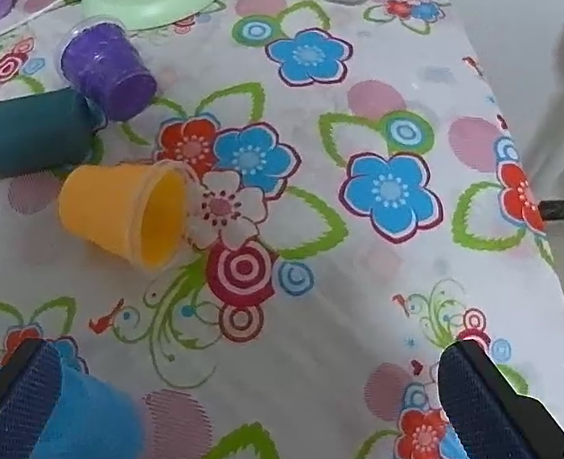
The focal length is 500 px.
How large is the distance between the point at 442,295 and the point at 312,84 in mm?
227

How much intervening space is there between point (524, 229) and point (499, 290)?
0.203 ft

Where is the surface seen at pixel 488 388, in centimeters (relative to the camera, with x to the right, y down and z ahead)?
(4.3, 3.3, 9.3)

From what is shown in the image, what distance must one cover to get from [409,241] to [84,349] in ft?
0.791

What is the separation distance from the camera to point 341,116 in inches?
16.54

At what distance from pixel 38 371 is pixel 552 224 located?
54.16 inches

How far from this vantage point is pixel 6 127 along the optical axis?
34.8 cm

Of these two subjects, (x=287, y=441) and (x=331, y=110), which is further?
(x=331, y=110)

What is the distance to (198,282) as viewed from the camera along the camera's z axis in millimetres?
337

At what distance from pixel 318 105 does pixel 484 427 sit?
1.206 ft

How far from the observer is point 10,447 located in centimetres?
8.3

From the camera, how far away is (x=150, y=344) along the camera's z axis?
1.024 ft

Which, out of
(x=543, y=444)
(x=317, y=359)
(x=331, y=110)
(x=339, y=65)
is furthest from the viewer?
(x=339, y=65)

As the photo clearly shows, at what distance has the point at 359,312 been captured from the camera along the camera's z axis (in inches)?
12.79

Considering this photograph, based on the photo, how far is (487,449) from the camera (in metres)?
0.089

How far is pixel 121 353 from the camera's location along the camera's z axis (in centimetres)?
30.8

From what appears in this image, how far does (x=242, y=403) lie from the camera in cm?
29.3

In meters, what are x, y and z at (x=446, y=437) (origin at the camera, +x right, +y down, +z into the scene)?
(0.104, 0.130, 0.279)

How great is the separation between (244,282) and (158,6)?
336 mm

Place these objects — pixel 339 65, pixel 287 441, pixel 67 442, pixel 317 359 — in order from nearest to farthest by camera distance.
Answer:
pixel 67 442 → pixel 287 441 → pixel 317 359 → pixel 339 65

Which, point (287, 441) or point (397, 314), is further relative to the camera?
point (397, 314)

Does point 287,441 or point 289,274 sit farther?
point 289,274

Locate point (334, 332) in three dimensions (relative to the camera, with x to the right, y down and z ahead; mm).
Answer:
(34, 67, 317)
